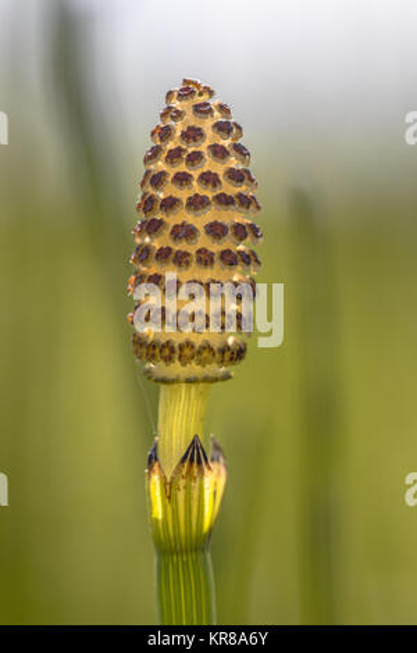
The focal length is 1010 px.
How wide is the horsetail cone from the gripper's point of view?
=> Approx. 1.0 cm
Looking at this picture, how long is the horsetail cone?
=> Approx. 4.4 cm
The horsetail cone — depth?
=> Approx. 8.2 cm
